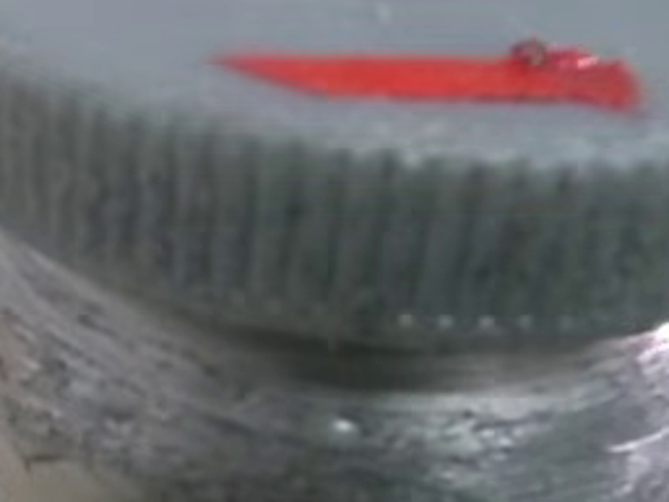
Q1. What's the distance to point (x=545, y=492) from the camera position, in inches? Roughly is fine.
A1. Close to 2 in.

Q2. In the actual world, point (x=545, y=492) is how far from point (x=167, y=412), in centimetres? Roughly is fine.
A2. Best guess: 2 cm.

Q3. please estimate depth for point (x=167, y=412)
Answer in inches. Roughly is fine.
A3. Maybe 2 in.

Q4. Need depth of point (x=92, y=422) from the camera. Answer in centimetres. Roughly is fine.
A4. Maybe 5 cm.

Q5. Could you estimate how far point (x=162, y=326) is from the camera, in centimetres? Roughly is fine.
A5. 5 cm or so.

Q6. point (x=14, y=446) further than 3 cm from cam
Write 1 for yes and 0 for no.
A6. 1

